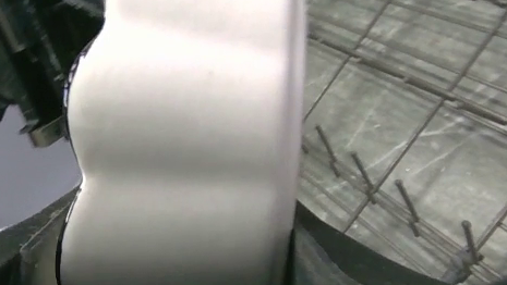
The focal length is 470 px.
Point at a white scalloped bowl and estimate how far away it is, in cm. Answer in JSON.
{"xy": [185, 123], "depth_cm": 9.3}
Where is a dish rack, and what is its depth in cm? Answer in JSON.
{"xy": [470, 36], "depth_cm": 42.3}
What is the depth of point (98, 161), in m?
0.09
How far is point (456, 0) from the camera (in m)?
0.45
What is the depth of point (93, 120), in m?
0.09
